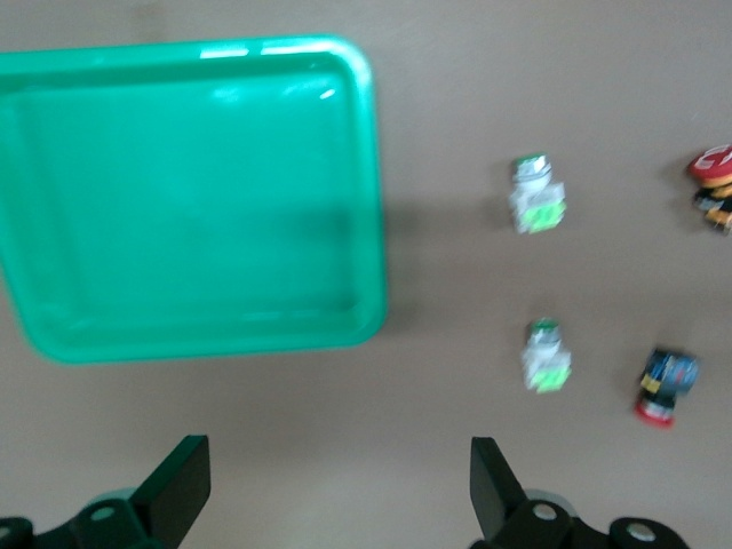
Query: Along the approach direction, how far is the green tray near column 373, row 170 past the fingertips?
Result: About 21.9 cm.
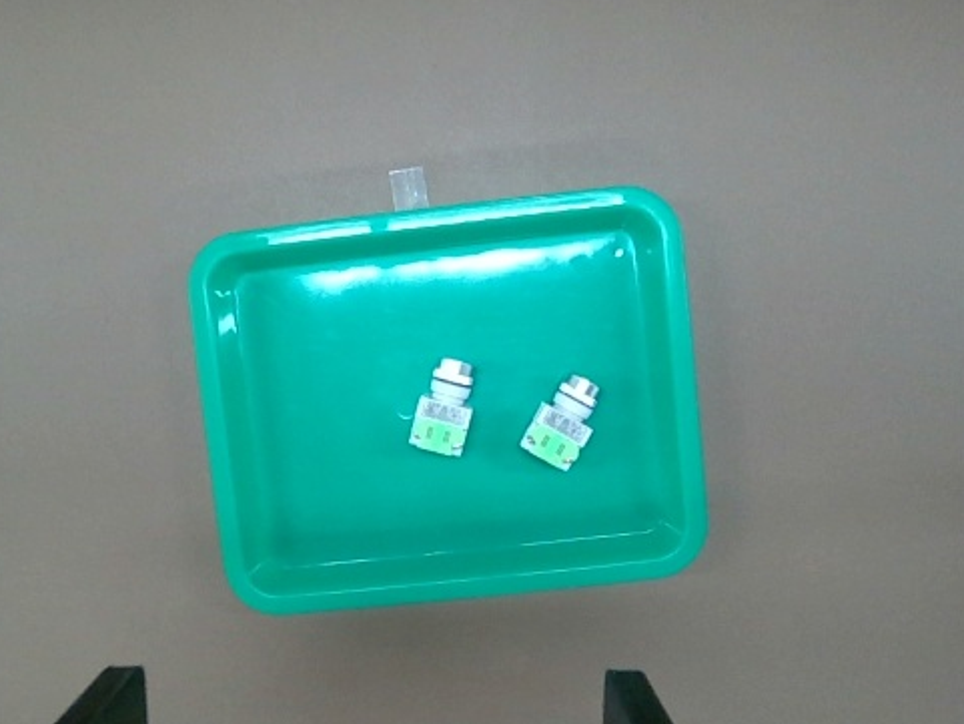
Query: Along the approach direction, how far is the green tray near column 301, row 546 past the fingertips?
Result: About 39.0 cm.
